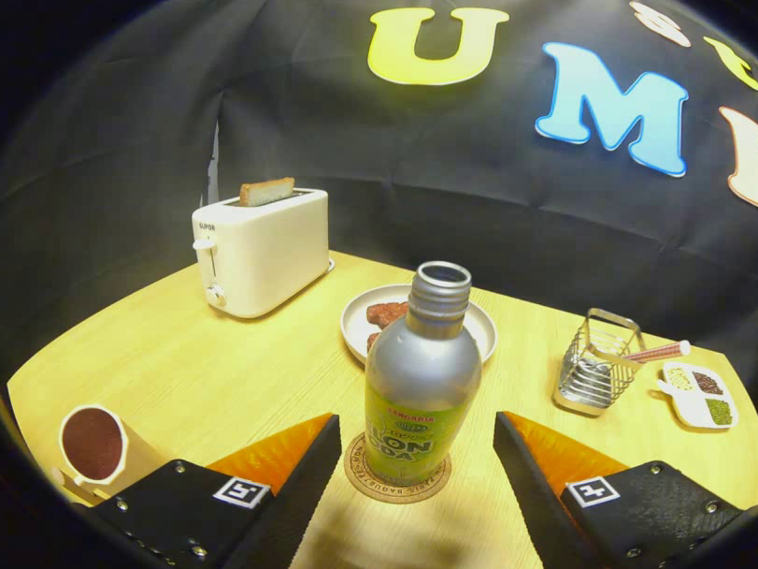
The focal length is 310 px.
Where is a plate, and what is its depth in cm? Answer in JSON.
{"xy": [481, 330], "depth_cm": 39.1}
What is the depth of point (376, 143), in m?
0.59
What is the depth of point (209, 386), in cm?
28.2
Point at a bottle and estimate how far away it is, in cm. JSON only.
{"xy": [422, 378], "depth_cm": 12.7}
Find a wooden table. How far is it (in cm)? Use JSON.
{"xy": [206, 372], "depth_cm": 29.9}
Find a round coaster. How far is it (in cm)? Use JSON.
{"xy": [396, 492], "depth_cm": 20.3}
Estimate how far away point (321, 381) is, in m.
0.32
